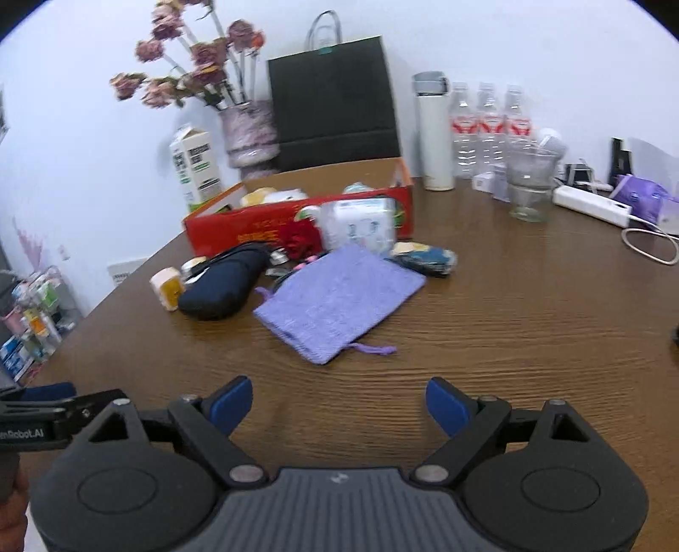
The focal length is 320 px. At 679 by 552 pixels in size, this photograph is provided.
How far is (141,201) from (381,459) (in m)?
1.102

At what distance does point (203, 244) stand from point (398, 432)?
38.5 centimetres

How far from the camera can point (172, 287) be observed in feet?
1.086

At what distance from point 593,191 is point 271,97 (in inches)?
28.55

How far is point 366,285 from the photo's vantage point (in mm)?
289

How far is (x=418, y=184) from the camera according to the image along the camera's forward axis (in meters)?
0.614

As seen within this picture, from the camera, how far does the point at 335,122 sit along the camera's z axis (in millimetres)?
552

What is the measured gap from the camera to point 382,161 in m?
0.538

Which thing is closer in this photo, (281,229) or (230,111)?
(281,229)

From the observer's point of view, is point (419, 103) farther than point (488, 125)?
No

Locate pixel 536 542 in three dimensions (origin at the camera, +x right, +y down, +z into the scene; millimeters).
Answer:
(31, 38, 32)

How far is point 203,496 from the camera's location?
0.046 metres

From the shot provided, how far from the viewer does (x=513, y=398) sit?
0.585 feet

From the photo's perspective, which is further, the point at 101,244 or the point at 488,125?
the point at 101,244

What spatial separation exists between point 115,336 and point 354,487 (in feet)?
1.288

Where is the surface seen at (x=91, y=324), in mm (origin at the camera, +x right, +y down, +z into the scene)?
(-371, 26, 362)

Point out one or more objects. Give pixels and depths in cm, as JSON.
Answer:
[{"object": "flat lilac knitted drawstring pouch", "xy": [339, 297], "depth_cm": 27.3}]

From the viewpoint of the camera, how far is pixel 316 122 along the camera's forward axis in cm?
56.0
